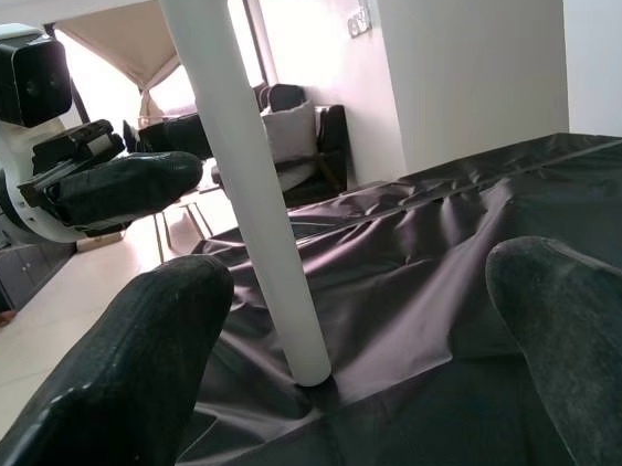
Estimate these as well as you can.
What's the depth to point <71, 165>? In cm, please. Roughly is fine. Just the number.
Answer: 25
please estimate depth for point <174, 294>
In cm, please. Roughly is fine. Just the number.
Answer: 8
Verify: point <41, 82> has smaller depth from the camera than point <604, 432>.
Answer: No.
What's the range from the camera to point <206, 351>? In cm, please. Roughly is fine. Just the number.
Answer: 9
